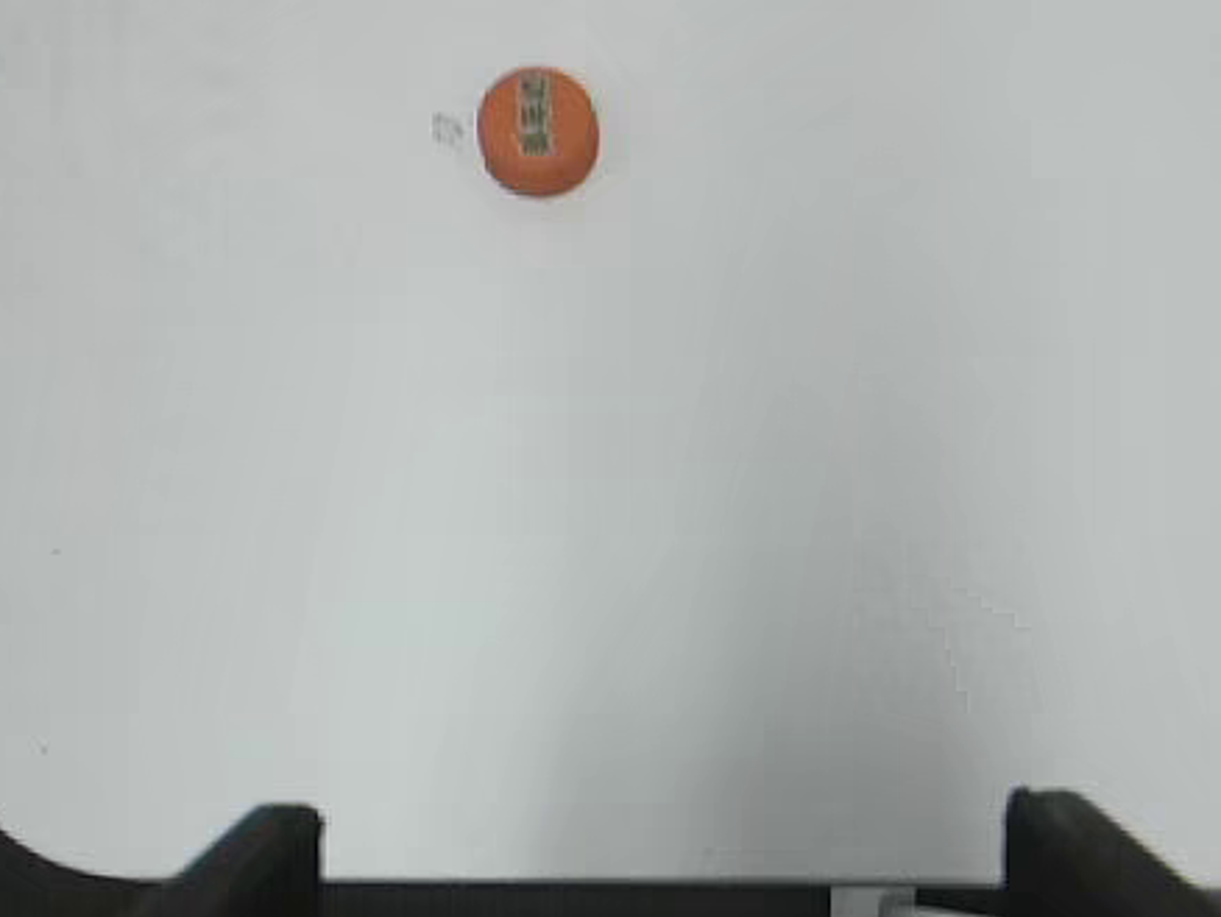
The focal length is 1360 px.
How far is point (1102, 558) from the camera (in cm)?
32.0
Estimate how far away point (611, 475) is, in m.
0.324
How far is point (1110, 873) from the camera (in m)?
0.100
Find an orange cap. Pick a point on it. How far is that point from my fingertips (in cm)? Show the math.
Where the fingertips would meet: at (667, 905), depth ≈ 12.1 cm
Orange cap: at (536, 124), depth ≈ 33.0 cm
Ahead = object depth − fingertip depth = 33.0 − 12.1 = 20.9 cm
Right of the fingertips ≈ -3.4 cm
Down from the fingertips ≈ -14.4 cm
Straight-line distance = √(ahead² + right² + down²) = √(20.9² + (-3.4)² + (-14.4)²) = 25.6 cm
